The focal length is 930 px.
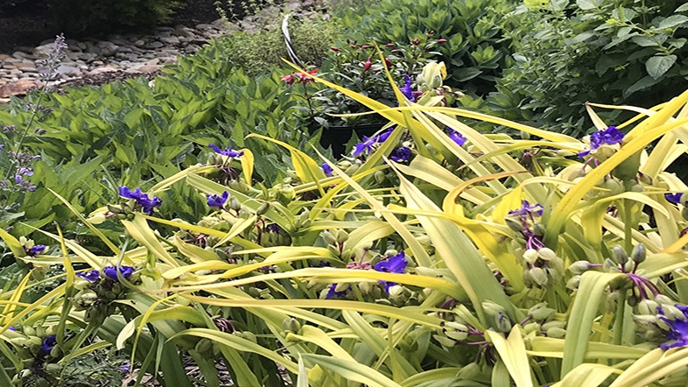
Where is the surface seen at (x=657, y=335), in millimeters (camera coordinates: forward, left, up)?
(900, -286, -127)

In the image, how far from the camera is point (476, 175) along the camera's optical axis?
153cm

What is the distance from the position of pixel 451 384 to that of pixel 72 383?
775mm

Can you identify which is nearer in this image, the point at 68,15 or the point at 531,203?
the point at 531,203

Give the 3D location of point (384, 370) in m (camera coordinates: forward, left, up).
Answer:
(1.26, -0.05, -0.23)

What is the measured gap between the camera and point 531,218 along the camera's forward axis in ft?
3.81

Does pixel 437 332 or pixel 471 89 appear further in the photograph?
pixel 471 89

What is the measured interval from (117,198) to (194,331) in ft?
2.44

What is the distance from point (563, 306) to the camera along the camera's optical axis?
124 centimetres

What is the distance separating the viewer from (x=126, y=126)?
8.74 ft

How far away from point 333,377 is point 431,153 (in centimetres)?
57

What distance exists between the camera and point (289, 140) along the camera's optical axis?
2637 millimetres

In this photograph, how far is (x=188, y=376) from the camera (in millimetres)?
1498

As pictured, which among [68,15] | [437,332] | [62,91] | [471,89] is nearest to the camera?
[437,332]

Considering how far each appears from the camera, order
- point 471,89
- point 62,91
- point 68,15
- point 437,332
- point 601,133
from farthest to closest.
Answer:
point 68,15
point 62,91
point 471,89
point 601,133
point 437,332

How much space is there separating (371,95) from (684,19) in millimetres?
1236

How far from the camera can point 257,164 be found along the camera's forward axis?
2.30 meters

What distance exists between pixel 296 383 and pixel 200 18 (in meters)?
7.88

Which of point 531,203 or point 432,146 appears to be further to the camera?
point 432,146

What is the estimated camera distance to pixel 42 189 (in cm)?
195

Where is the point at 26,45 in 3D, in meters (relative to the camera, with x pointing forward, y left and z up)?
(7.59, 2.70, 1.25)

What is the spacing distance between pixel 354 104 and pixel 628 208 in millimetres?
2173

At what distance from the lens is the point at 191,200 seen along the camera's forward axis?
6.68 feet
